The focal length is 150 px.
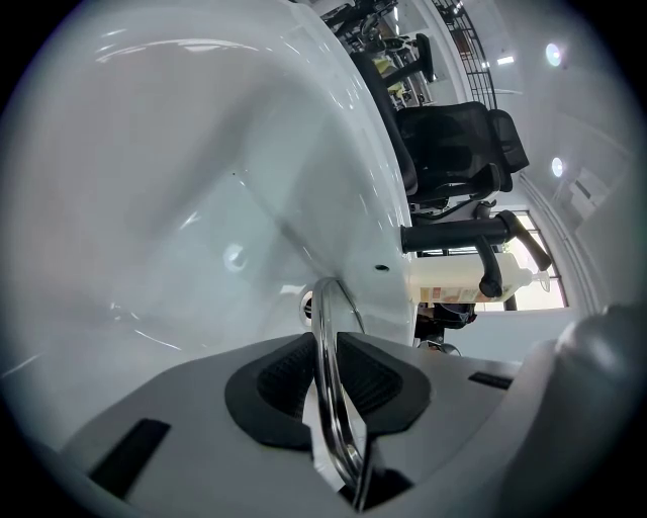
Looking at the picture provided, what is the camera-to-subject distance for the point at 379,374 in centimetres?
6.3

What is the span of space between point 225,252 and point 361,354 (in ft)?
0.42

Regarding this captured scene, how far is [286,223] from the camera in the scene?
0.542 feet

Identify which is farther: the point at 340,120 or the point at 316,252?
the point at 316,252

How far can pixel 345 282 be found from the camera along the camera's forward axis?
0.775 ft

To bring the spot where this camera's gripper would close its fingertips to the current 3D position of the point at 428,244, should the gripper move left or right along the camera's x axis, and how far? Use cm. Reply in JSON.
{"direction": "right", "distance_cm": 12.9}

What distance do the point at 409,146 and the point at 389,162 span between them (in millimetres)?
679

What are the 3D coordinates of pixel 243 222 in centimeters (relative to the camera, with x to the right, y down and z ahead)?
(-7.7, -3.4, 13.1)

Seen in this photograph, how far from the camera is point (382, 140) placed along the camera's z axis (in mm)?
155

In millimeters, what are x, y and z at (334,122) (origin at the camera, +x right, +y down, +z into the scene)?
(6, -103, 94)

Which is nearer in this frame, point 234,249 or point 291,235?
point 234,249

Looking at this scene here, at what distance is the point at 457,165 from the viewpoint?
0.52m

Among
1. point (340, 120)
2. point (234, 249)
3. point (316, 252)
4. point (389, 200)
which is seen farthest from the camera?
point (316, 252)

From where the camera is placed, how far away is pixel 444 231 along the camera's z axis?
169mm

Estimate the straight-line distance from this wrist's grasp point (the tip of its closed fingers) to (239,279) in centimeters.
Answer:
9.5

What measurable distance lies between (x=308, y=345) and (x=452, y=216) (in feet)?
4.45

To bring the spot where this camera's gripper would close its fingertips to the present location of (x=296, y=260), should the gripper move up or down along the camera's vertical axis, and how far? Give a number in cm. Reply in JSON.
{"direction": "up", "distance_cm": 5.1}

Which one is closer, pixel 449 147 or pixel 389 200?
pixel 389 200

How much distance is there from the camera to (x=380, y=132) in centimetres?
15.0

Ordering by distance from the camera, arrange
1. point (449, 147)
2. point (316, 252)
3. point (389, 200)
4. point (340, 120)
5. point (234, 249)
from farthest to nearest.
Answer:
point (449, 147), point (316, 252), point (389, 200), point (234, 249), point (340, 120)

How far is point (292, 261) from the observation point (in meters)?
0.18

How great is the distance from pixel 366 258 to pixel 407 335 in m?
0.28

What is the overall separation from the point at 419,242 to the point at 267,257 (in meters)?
0.19

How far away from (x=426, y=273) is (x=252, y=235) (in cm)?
27.4

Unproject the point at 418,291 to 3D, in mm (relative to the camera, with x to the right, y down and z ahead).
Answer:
(174, 62, 261)

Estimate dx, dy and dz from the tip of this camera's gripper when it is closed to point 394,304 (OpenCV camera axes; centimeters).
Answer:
(11.5, 2.7, 14.5)

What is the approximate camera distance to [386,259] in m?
0.19
